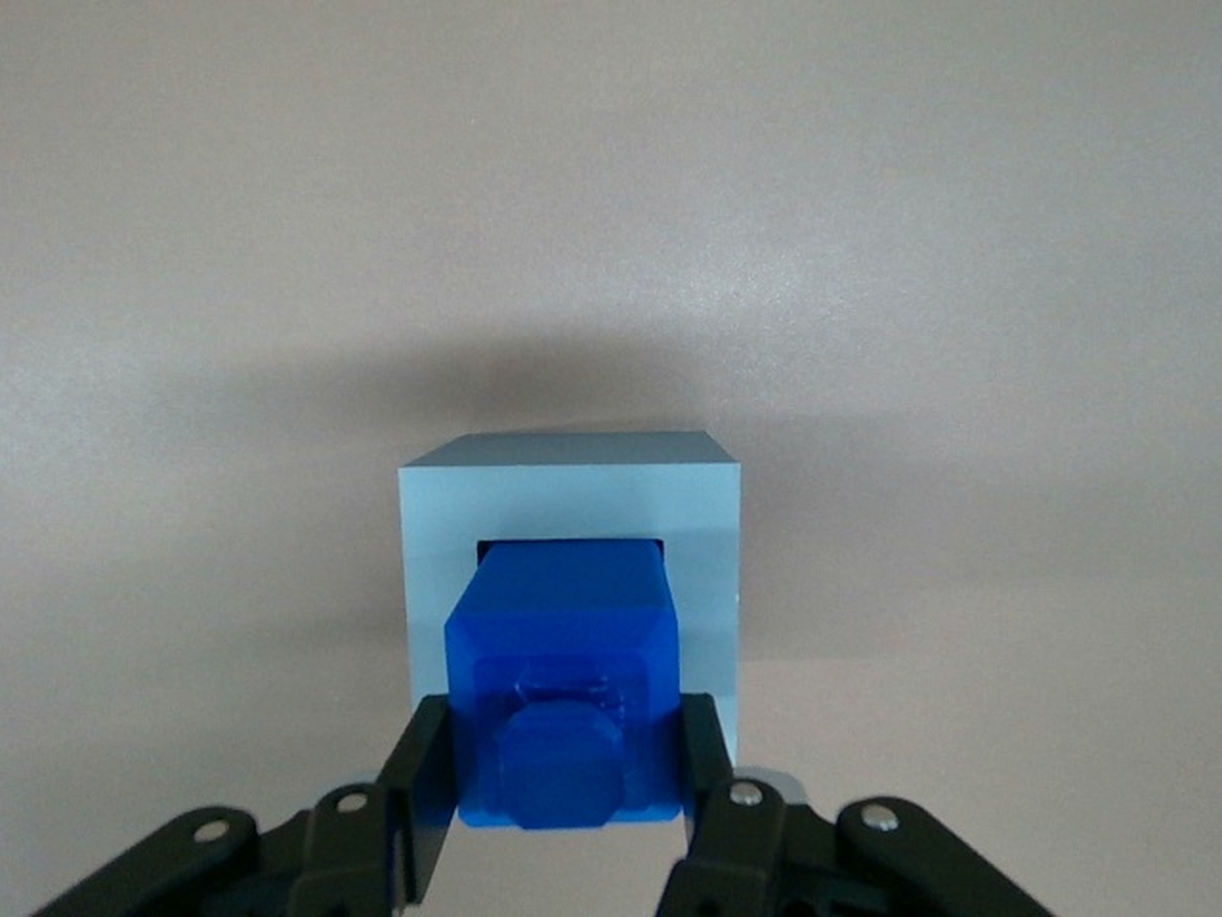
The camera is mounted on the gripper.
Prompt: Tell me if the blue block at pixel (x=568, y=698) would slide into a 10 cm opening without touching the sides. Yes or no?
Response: yes

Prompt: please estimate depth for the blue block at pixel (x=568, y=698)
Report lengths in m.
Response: 0.135

